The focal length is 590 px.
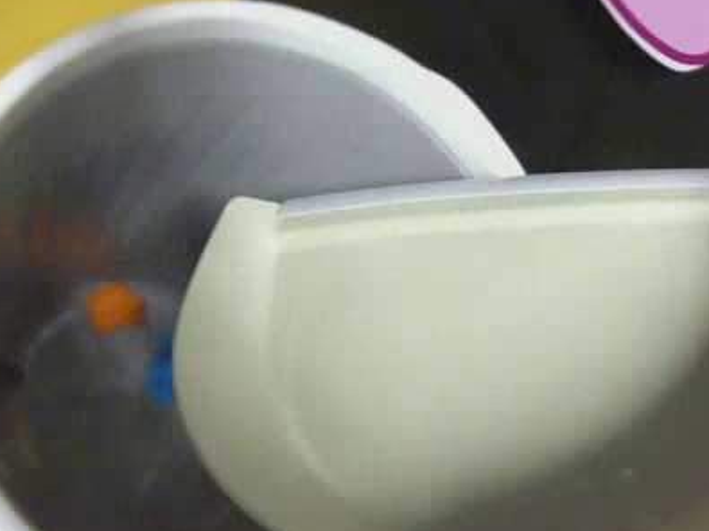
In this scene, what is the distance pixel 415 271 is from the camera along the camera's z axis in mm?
179

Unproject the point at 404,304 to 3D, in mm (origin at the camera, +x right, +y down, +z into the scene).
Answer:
(15, 13, 175)

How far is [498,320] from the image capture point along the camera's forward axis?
0.163m

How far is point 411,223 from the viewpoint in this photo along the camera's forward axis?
0.186 metres

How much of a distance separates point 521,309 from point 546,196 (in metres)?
0.043

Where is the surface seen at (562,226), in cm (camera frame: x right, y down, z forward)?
(6.3, -1.4, 16.7)

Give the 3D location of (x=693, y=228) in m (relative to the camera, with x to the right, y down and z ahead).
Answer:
(0.102, -0.015, 0.152)

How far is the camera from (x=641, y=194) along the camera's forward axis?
0.163 m

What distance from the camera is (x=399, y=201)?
0.612 feet

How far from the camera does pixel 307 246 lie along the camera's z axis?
0.196 metres

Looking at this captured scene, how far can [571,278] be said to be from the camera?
16.0 centimetres

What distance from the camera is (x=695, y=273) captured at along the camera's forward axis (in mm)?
147

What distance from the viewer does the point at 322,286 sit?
0.187m
